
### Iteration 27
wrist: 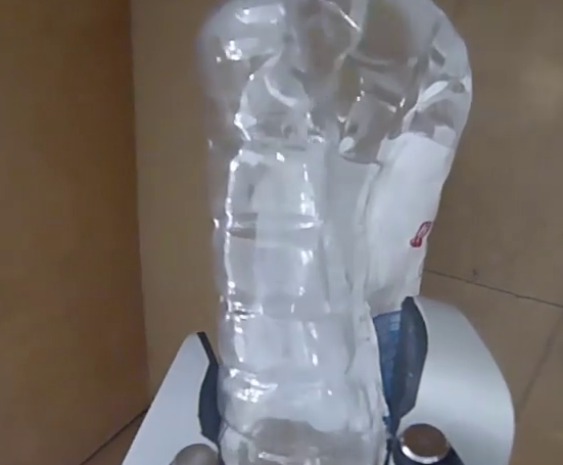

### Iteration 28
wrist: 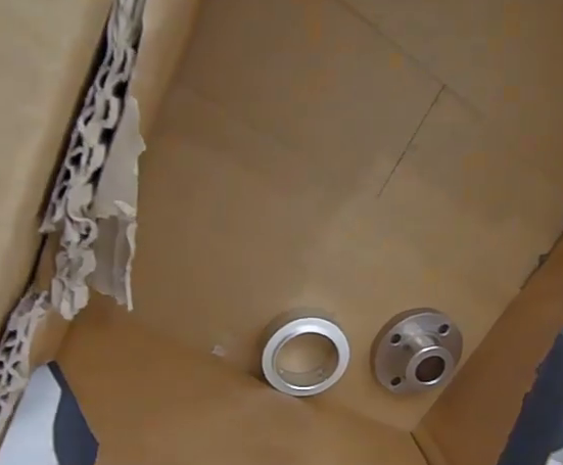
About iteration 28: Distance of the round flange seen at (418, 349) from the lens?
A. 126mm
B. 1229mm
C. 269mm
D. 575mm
C.
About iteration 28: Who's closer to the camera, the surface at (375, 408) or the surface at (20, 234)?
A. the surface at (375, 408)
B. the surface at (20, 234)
B.

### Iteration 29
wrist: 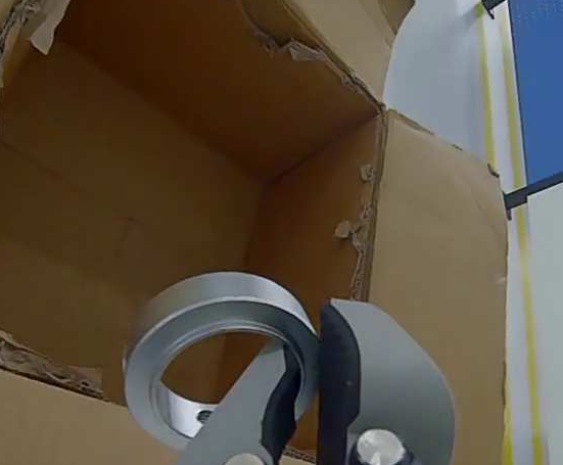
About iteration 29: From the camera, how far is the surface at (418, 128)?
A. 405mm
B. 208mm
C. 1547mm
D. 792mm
A.
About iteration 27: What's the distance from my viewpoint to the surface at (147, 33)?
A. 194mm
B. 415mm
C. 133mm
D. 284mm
A.
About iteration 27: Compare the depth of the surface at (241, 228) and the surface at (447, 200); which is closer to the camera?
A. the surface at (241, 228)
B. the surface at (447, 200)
A.
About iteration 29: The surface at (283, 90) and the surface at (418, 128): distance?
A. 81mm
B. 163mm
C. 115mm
C.
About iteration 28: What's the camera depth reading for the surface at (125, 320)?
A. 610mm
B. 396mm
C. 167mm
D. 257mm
D.
